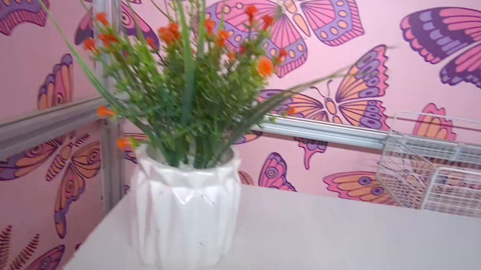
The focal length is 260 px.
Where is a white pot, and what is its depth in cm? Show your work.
Pixel: (186, 200)
Edge pixels: (137, 207), (237, 212)
Size in the image = sqrt((237 - 137)^2 + (212 - 207)^2) = 100 px
Physical size ≈ 7.3 cm
Distance from the camera = focal length * physical size / size in the image = 260 * 7.3 / 100 = 19.0 cm
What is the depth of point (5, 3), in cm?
30.3
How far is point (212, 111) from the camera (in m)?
0.180
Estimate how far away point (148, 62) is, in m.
0.171
